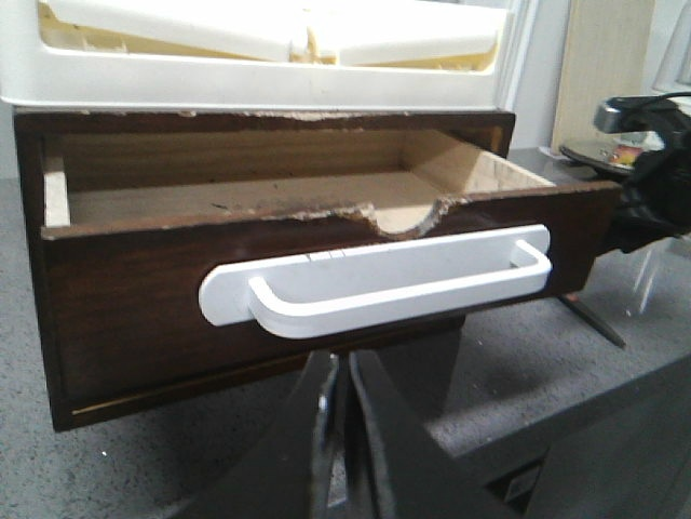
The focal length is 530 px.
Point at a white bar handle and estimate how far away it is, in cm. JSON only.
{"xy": [378, 283], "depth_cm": 26.1}
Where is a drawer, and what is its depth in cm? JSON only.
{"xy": [141, 314], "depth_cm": 22.6}
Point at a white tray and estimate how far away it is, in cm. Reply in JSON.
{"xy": [271, 55], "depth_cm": 32.4}
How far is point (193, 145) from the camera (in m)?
0.43
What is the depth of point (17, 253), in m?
0.57
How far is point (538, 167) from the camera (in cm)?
113.8
